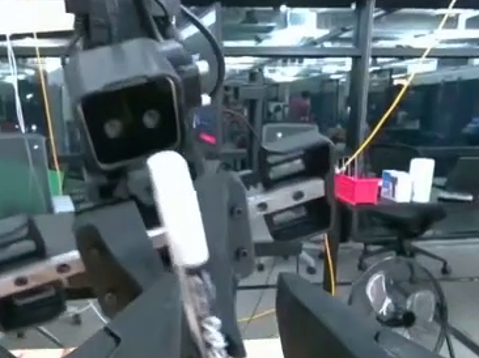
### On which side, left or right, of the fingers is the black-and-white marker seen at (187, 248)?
Left.

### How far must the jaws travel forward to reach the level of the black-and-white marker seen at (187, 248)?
1.3 centimetres.

